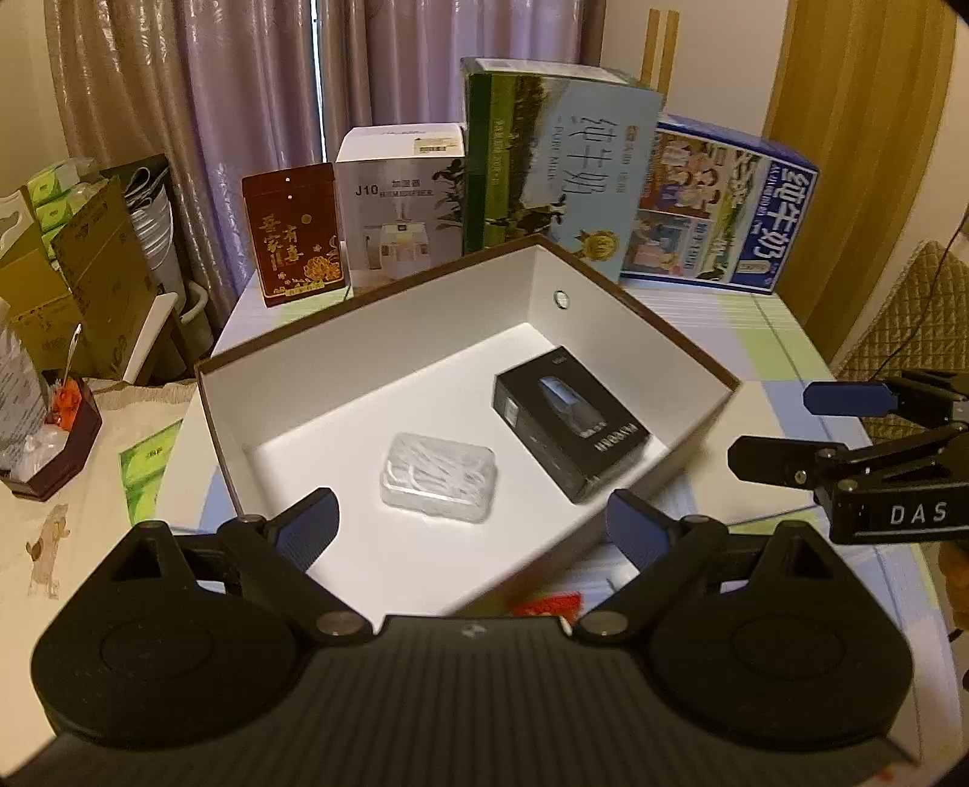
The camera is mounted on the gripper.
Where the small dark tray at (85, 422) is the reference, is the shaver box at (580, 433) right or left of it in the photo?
right

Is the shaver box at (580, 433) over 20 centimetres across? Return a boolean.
false

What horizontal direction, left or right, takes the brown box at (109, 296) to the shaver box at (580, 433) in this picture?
right

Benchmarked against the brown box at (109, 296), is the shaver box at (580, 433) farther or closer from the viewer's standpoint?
closer

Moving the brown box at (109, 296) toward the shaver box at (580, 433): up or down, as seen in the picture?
down

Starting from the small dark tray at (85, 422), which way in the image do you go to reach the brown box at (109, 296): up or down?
up

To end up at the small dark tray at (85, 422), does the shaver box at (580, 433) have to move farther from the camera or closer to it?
farther

